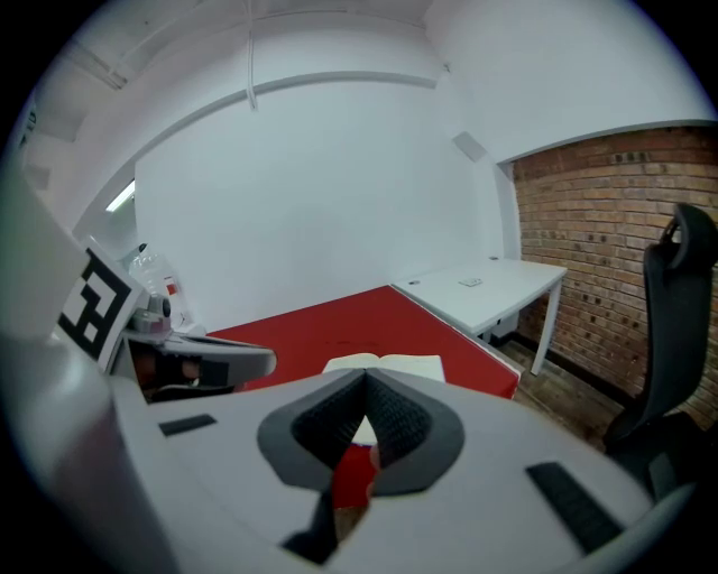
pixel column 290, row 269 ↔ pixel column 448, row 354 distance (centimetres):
81.1
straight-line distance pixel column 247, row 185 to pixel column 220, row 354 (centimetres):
99.2
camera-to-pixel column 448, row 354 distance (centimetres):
36.7
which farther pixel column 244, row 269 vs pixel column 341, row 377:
pixel column 244, row 269
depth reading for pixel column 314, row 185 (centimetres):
79.3
